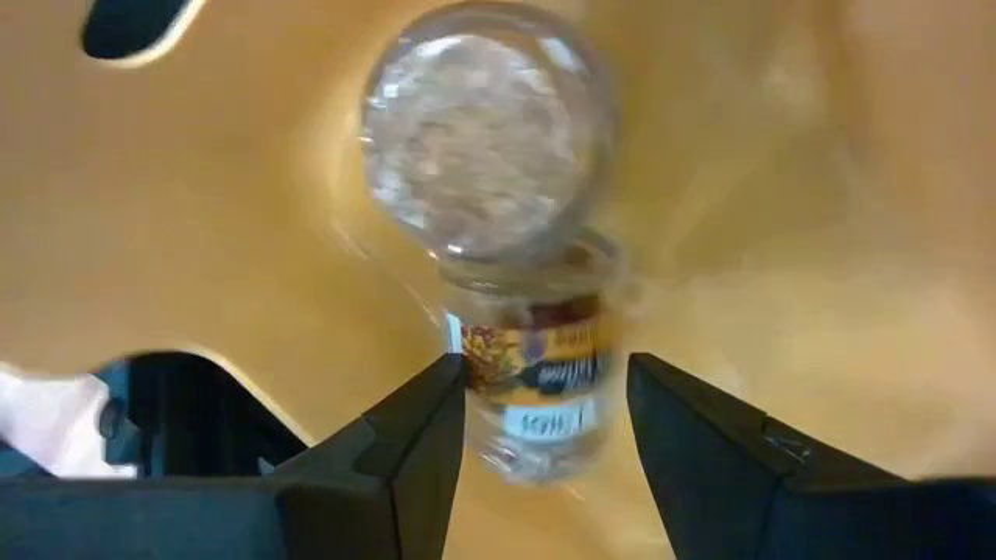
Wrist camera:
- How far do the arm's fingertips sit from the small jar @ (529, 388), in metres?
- 0.005 m
